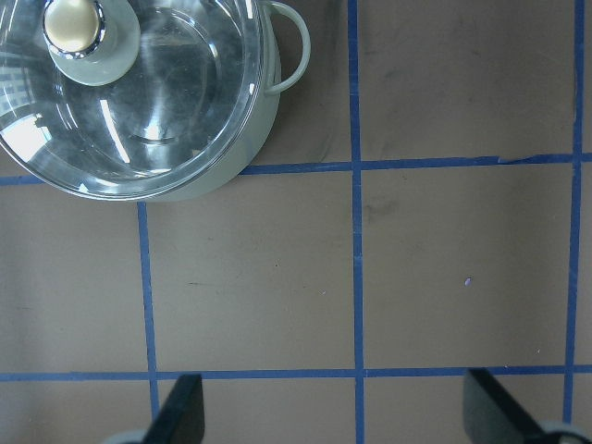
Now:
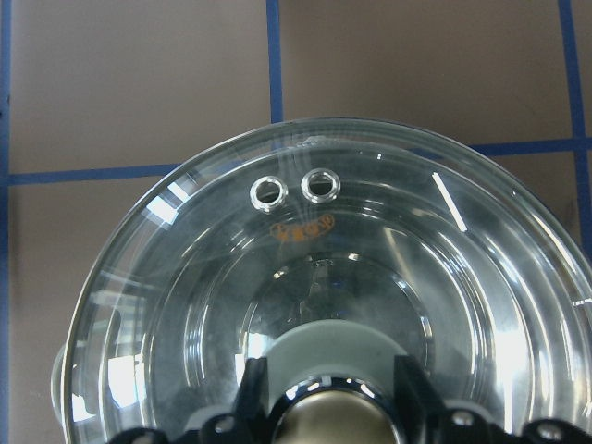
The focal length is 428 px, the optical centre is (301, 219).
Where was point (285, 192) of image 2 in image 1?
out of view
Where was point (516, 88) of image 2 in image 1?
out of view
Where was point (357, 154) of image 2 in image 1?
out of view
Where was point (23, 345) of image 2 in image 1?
out of view
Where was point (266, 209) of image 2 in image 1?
out of view
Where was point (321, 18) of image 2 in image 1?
out of view
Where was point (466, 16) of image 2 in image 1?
out of view
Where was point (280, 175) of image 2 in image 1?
out of view
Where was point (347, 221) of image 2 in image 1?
out of view
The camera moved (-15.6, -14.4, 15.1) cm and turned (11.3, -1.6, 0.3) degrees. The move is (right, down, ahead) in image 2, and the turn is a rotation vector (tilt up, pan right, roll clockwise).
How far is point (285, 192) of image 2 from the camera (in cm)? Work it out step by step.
Match in image 1: out of view, so can't triangulate
Depth ≈ 24.1 cm
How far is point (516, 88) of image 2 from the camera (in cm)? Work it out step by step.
Match in image 1: out of view, so can't triangulate
Depth ≈ 34.4 cm
